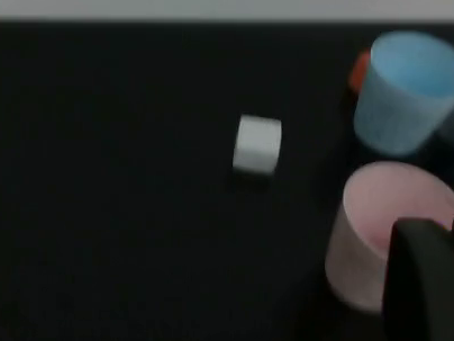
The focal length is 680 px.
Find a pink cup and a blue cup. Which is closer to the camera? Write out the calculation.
Pink cup: pixel (386, 191), depth ≈ 45.5 cm
Blue cup: pixel (418, 79), depth ≈ 56.2 cm
Depths: 45.5 < 56.2
Answer: pink cup
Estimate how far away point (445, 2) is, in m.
0.723
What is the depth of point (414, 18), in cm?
73.3
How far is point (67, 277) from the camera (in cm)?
46.4
